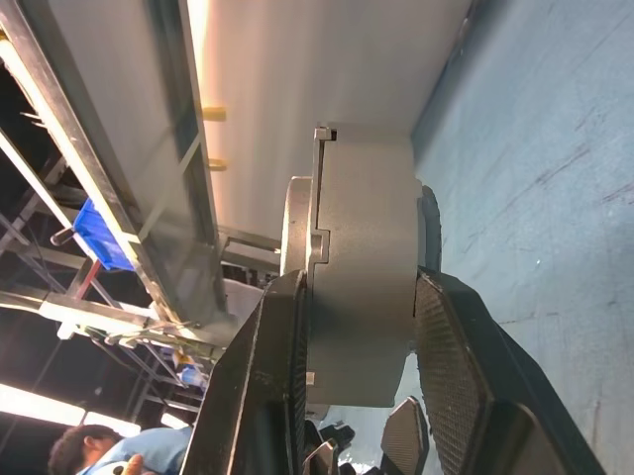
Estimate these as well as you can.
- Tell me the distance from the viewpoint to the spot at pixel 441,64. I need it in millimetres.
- Approx. 619 mm.
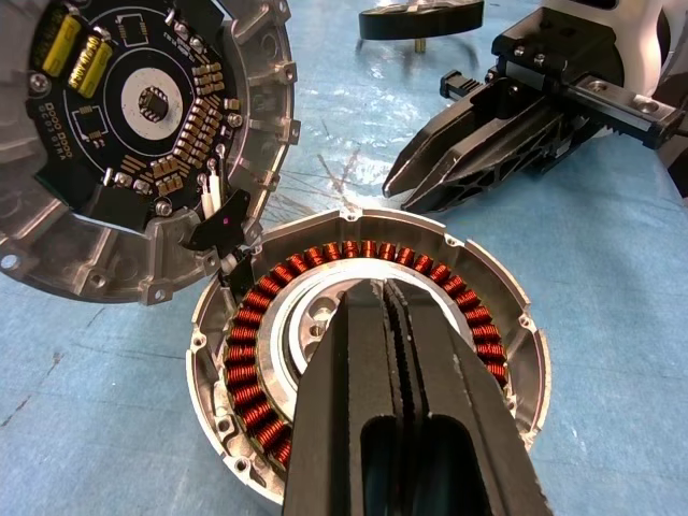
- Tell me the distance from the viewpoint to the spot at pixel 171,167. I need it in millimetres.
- Approx. 105 mm.
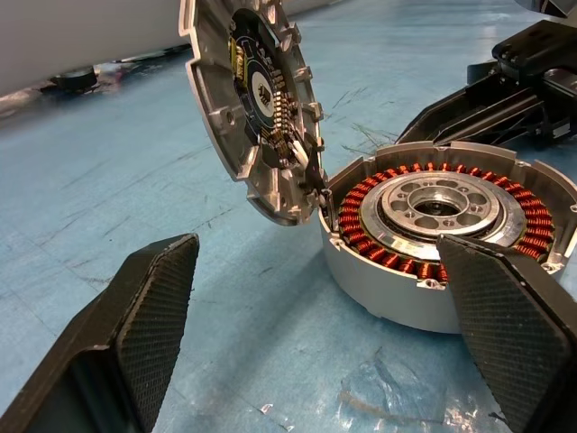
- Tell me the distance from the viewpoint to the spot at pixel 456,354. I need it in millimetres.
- Approx. 120 mm.
